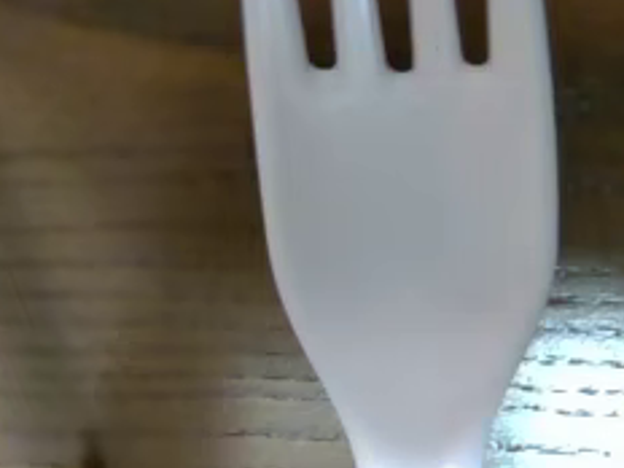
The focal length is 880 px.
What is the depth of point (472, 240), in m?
0.080
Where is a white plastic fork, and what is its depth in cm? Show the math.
Position in the image: (404, 157)
Endpoints: (267, 237), (554, 210)
Apparent span = √((554 - 267)² + (237 - 210)²) = 288 px
Actual span ≈ 2.6 cm
Distance = focal length × actual span / apparent span = 880 × 2.6 / 288 = 7.9 cm
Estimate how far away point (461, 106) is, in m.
0.075
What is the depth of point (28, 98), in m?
0.078
